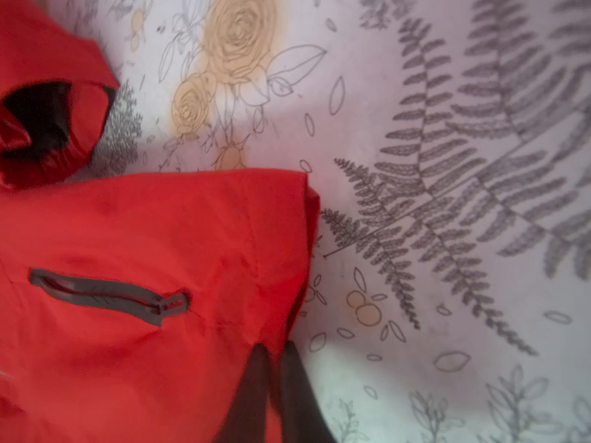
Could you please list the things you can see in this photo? Red garment, dark zipper, plant-patterned fabric, dark gripper tips.
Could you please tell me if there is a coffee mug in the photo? No, there isn't one.
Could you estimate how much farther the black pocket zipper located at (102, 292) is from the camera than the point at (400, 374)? I'd say 44 mm.
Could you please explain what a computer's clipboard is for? It temporarily holds copied or cut content so that it can be pasted elsewhere.
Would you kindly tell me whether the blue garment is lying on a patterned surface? Yes, but the garment is red, not blue.
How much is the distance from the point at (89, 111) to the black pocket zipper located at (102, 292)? approx 112 mm
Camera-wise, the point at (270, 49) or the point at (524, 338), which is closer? The point at (524, 338) is closest.
